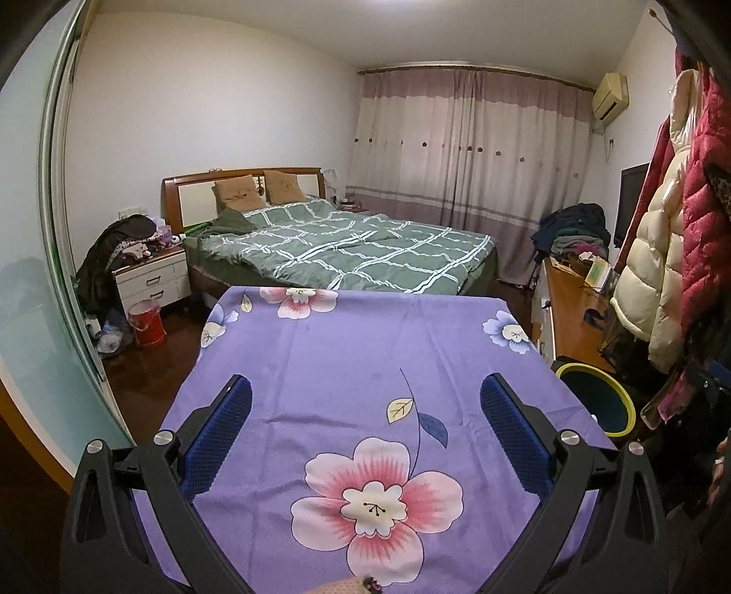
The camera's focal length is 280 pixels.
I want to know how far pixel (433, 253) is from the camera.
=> It's roughly 161.3 cm from the lens.
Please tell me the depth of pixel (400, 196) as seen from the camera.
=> It's 332.3 cm away.
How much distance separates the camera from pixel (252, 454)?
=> Close to 26.0 cm.
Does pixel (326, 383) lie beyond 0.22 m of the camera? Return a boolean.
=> True
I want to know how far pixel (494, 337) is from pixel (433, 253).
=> About 116.5 cm.
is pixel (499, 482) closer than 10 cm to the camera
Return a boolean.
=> False
